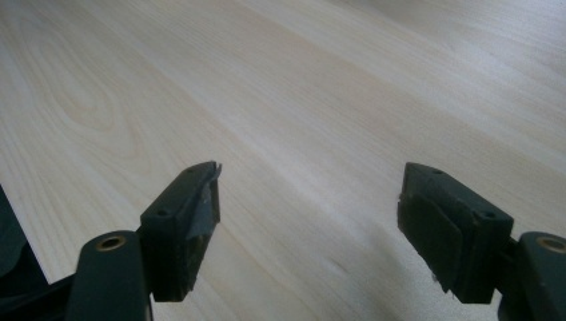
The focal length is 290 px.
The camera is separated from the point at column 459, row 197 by 71 mm.
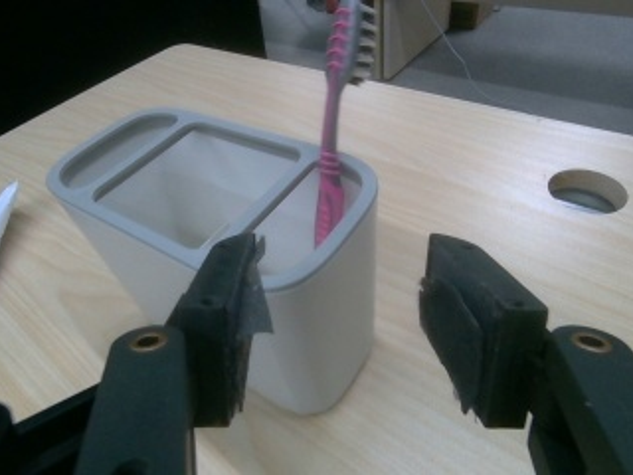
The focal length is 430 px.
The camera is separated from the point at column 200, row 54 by 559 mm.
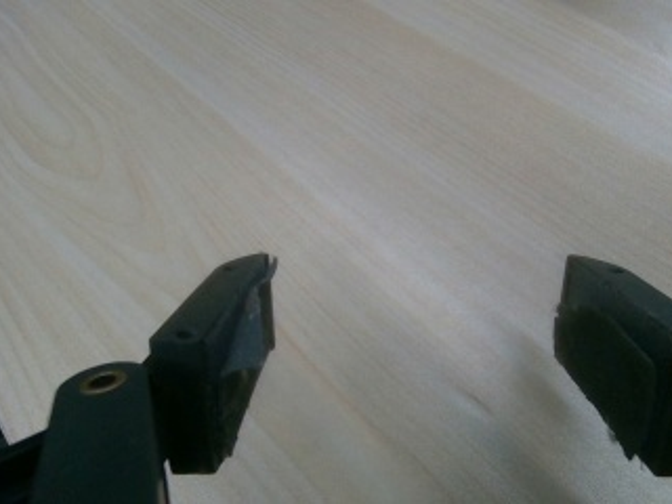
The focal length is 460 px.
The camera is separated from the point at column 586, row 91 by 155 mm.
